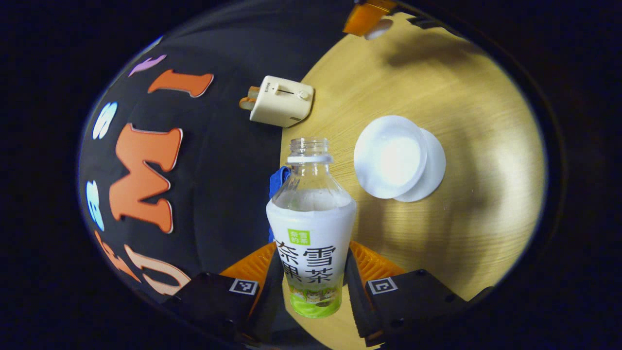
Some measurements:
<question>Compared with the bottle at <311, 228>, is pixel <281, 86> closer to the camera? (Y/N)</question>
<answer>N</answer>
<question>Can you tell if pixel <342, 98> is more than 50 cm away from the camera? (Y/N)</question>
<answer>N</answer>
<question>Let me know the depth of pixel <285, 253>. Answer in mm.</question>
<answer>90</answer>
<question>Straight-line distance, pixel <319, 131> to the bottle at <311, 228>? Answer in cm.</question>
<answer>32.7</answer>
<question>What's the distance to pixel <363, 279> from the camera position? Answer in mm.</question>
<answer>71</answer>
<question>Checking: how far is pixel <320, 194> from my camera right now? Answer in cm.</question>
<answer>8.8</answer>
